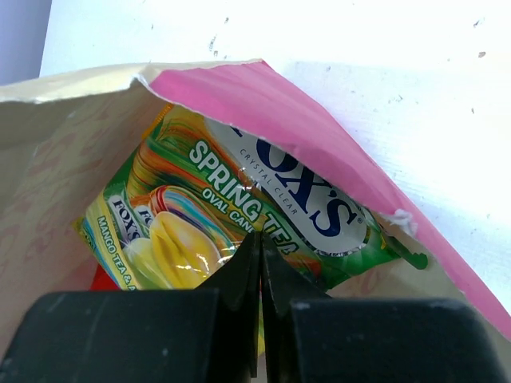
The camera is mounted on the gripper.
Input: Where in the image do you see a green snack packet, and how far from the camera (in millimeters)?
Output: [271, 199], 140 mm
